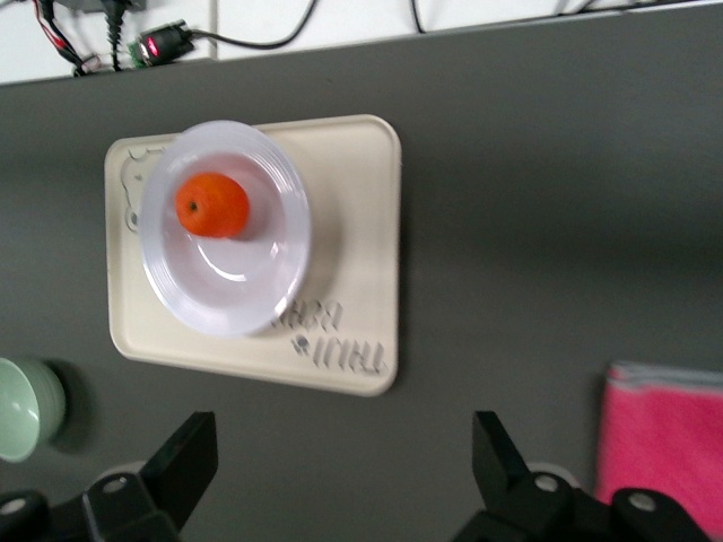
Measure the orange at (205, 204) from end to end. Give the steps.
Real span ≈ 7.1 cm
Endpoints: (175, 204), (250, 204)
Span in pixels = 250 − 175 = 75 px
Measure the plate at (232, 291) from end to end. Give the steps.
Real span ≈ 22.4 cm
Endpoints: (224, 121), (224, 335)
Span in pixels = 335 − 121 = 214 px
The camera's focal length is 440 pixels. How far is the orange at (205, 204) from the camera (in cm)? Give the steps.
Depth = focal length × real span / span in pixels = 440 × 7.1 / 75 = 41.7 cm
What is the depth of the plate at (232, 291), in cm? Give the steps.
Depth = focal length × real span / span in pixels = 440 × 22.4 / 214 = 46.1 cm
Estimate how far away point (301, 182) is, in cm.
41.6
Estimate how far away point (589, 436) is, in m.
0.368
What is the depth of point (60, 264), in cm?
60.2
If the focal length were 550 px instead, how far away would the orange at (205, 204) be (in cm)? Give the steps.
Depth = focal length × real span / span in pixels = 550 × 7.1 / 75 = 52.1 cm
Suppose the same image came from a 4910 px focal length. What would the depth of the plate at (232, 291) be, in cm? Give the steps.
Depth = focal length × real span / span in pixels = 4910 × 22.4 / 214 = 513.9 cm
